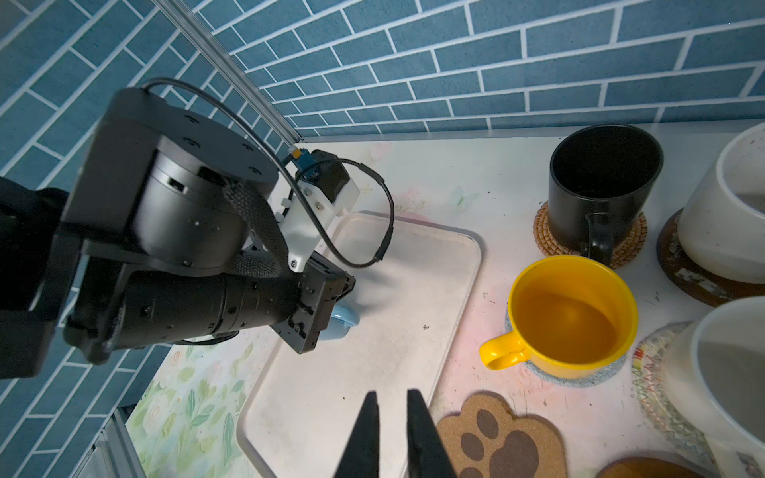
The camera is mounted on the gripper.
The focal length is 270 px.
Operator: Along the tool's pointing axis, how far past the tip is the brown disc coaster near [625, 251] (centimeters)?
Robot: 19.2
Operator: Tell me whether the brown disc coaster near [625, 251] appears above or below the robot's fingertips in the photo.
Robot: above
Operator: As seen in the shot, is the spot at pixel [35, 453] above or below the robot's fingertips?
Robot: below
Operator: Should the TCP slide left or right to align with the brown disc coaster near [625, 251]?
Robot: right
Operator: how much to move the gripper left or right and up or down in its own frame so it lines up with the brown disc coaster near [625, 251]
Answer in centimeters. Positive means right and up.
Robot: (25.6, -4.3)
